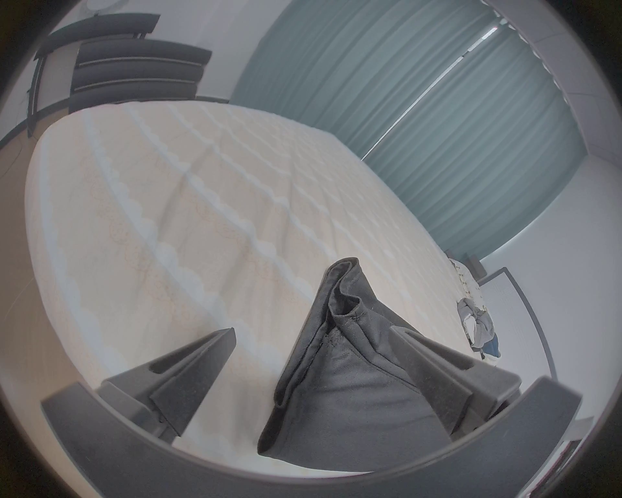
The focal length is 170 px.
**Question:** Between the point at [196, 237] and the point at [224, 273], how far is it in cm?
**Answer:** Straight line: 4.2 cm.

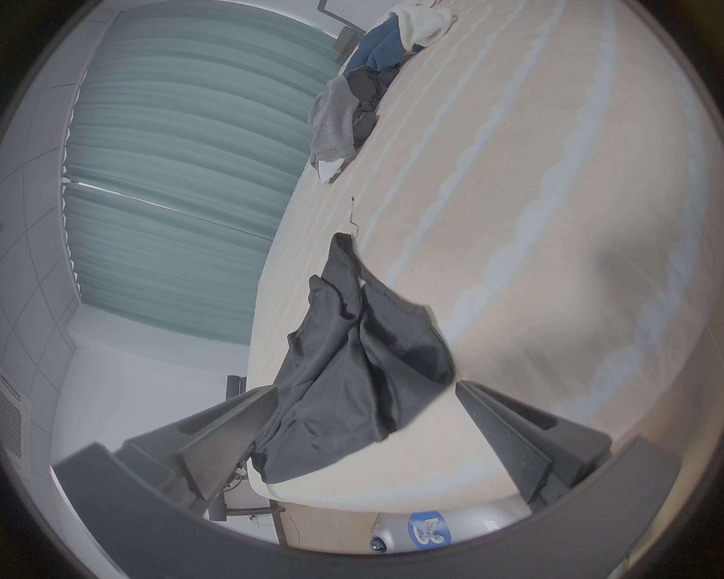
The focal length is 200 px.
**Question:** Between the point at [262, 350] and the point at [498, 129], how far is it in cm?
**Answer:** Straight line: 80.0 cm.

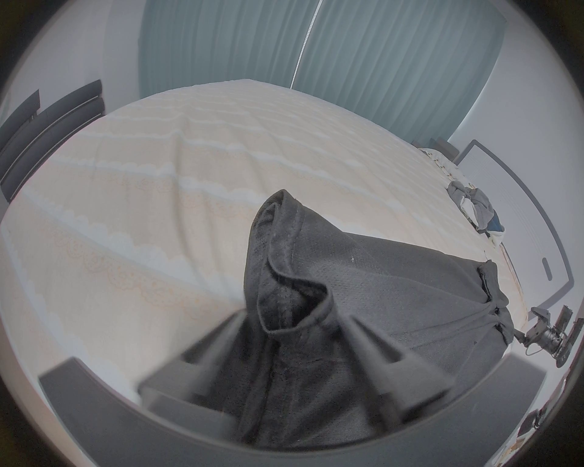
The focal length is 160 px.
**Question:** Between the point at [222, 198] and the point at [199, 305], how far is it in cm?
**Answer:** Straight line: 8.5 cm.

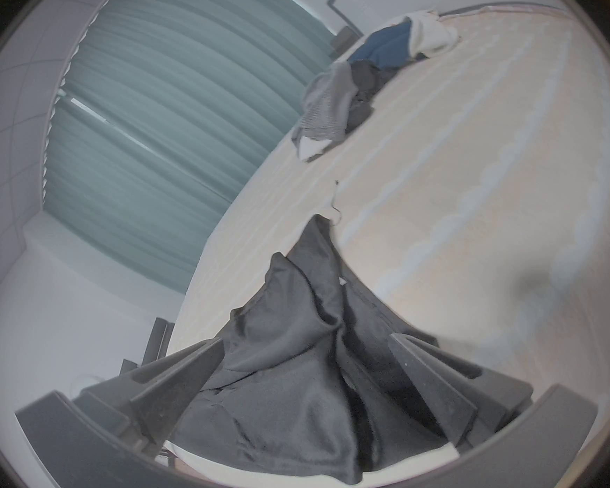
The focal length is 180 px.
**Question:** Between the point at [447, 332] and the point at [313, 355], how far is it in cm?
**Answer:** Straight line: 9.1 cm.

